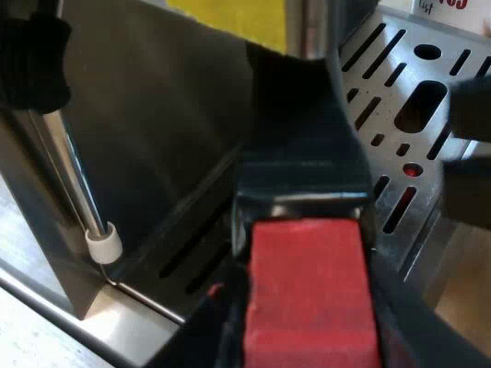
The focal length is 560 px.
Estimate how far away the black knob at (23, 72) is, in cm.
16.2
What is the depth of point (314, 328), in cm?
8.6
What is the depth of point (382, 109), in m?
0.35
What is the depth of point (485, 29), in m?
0.48
